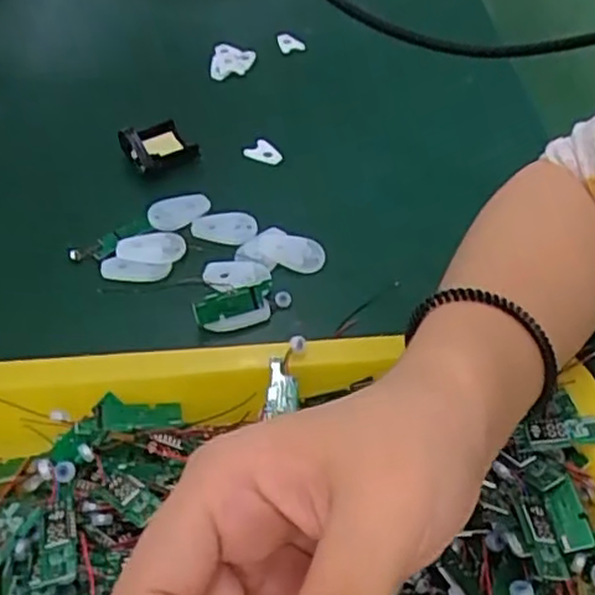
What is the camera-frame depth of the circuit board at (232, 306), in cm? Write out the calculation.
Edge pixels: (192, 309), (270, 291)
Real span across the line of sight ~ 4.0 cm
Span in the image = sqrt((270 - 192)**2 + (309 - 291)**2) = 80 px
Focal length ~ 720 px
Depth = focal length * real span / span in the image = 720 * 4.0 / 80 = 36.0 cm
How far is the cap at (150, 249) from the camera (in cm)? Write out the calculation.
Edge pixels: (116, 248), (186, 248)
Real span across the line of sight ~ 3.8 cm
Span in the image = 186 - 116 = 70 px
Depth = focal length * real span / span in the image = 720 * 3.8 / 70 = 39.1 cm
